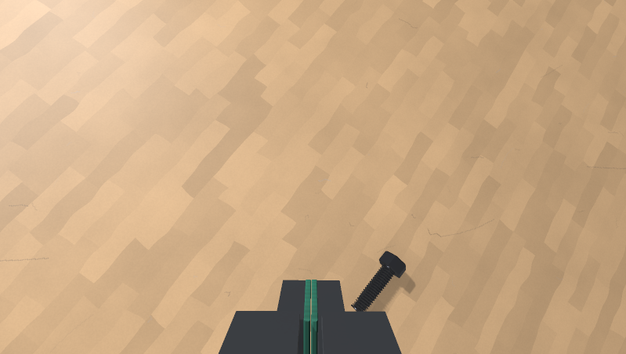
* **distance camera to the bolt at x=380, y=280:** 0.16 m
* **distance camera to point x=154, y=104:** 0.17 m
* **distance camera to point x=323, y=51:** 0.19 m
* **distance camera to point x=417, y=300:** 0.17 m
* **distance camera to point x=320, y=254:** 0.17 m
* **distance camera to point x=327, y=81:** 0.19 m
